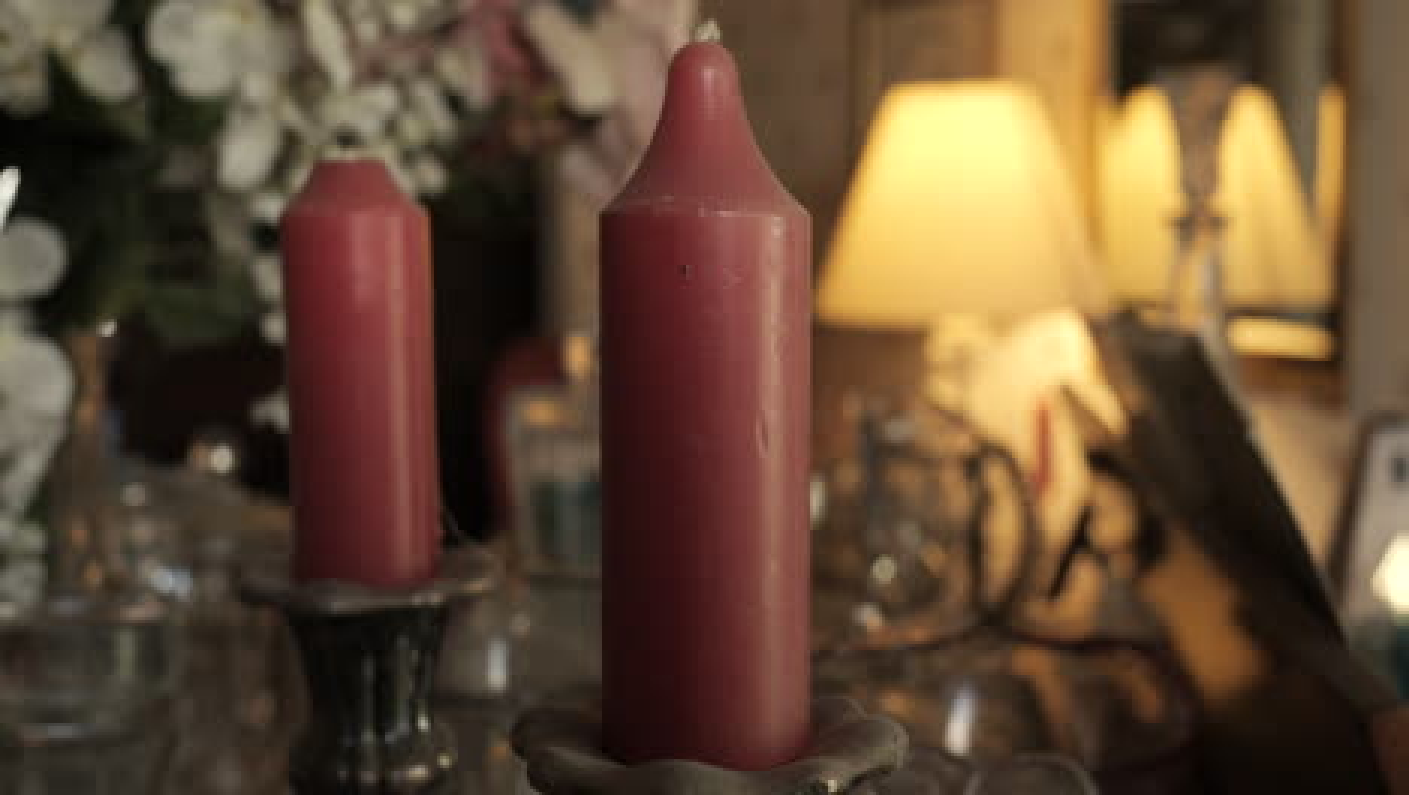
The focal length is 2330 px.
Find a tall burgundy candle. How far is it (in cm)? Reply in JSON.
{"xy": [706, 441], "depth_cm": 54.1}
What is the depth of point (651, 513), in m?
0.545
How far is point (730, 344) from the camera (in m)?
0.540
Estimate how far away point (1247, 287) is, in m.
1.891
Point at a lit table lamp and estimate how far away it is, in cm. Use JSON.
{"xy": [943, 275], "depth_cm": 194.0}
